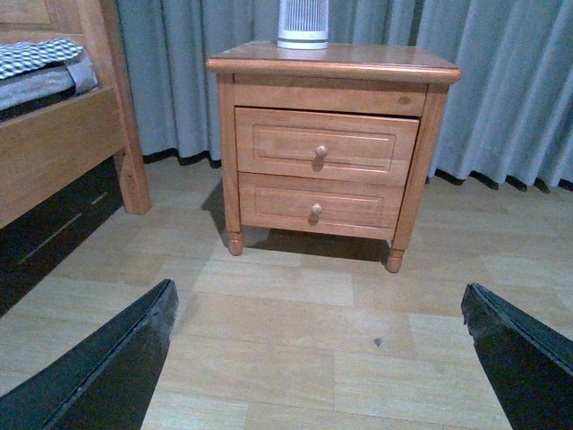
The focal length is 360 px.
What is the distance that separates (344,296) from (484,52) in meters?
0.852

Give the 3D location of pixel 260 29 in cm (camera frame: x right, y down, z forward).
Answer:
(-7.5, -54.5, 101.4)

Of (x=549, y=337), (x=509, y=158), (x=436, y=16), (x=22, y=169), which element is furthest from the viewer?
(x=509, y=158)

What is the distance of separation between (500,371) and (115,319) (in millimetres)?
91

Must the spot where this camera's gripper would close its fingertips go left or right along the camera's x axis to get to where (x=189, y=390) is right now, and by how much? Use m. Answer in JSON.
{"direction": "left", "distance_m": 0.177}

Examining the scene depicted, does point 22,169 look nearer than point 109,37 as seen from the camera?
Yes

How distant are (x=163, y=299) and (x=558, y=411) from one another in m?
0.090

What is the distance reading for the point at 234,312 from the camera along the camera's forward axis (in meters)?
0.776

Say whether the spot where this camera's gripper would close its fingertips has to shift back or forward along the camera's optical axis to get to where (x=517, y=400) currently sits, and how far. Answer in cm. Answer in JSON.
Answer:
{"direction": "back", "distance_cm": 2.1}

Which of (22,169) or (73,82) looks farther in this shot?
(73,82)

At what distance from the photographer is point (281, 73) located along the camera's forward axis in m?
0.663

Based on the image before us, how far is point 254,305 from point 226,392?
0.706ft

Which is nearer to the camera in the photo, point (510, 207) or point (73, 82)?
point (73, 82)

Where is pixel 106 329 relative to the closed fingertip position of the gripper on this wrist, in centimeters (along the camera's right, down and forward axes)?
(-4.8, 0.2, -2.5)

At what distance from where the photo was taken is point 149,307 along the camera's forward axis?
8.5cm

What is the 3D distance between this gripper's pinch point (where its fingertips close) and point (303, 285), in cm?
77.2

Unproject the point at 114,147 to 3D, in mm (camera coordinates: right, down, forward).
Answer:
(-437, -185, 903)

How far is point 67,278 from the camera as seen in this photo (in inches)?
33.47

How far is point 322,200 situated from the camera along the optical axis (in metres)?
0.784

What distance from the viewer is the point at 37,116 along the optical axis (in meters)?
0.661

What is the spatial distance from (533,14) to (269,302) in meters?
1.100

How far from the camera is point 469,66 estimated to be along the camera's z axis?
1081 mm

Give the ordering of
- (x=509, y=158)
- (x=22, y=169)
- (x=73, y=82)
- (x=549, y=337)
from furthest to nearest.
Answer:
(x=509, y=158) → (x=73, y=82) → (x=22, y=169) → (x=549, y=337)

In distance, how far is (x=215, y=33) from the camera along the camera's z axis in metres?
1.048

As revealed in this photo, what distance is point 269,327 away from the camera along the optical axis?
0.743 m

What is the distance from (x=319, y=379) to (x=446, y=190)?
0.938m

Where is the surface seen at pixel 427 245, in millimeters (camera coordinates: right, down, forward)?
(400, 73, 1011)
